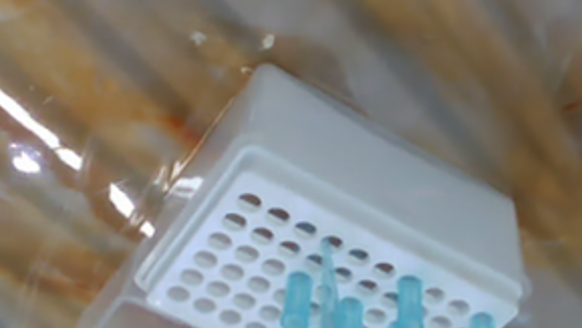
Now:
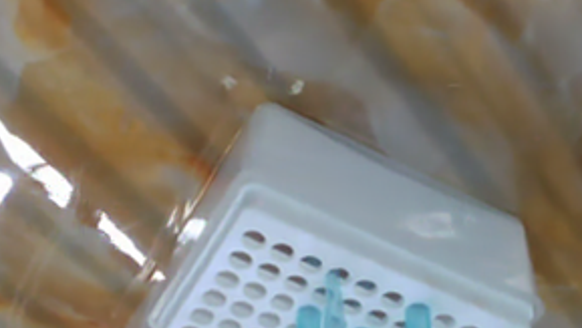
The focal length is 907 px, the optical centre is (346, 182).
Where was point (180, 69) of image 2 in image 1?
[148, 25]
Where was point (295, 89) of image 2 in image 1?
[266, 44]
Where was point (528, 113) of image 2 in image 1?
[506, 63]
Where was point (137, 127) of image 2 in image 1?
[111, 86]
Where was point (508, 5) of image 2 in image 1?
out of view
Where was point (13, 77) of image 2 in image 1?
out of view
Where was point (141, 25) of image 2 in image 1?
out of view
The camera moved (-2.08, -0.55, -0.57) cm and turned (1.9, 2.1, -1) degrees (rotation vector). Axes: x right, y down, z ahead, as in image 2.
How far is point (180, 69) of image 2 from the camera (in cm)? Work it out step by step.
Match in image 1: (148, 25)
Lens distortion: small
Without the rotation = (148, 25) rotated by (-1.9, -2.1, 1) degrees = (117, 51)
Parallax in x = 117 − 180 = -63 px
Pixels from centre = 117 − 346 = -229 px
Depth = (focal length × move right − pixels from centre × move ahead) ÷ parallax = (907 × (-2.08) − (-229) × (-0.57)) ÷ (-63) = (-1886.56 − 130.53) ÷ (-63) = -2017.09 ÷ (-63) = 32.0 cm
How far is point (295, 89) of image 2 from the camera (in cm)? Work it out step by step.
Match in image 1: (266, 44)
Lens distortion: small
Without the rotation = (266, 44) rotated by (-1.9, -2.1, 1) degrees = (235, 72)
Parallax in x = 235 − 295 = -60 px
Pixels from centre = 235 − 346 = -111 px
Depth = (focal length × move right − pixels from centre × move ahead) ÷ parallax = (907 × (-2.08) − (-111) × (-0.57)) ÷ (-60) = (-1886.56 − 63.27) ÷ (-60) = -1949.83 ÷ (-60) = 32.5 cm
